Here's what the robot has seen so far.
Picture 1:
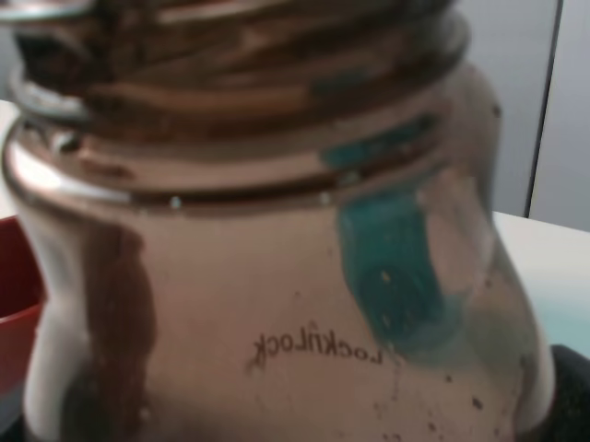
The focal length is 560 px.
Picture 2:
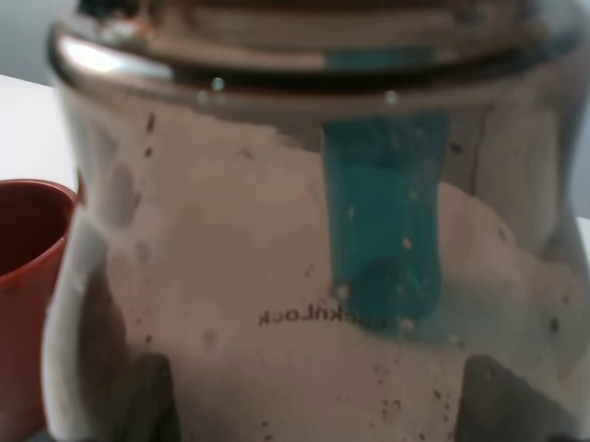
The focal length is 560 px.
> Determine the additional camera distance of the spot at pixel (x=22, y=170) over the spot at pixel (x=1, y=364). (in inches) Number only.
7.3
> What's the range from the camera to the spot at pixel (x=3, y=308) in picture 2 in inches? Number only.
7.6
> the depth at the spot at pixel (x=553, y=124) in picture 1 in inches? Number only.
19.0
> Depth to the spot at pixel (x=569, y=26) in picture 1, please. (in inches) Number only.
17.3
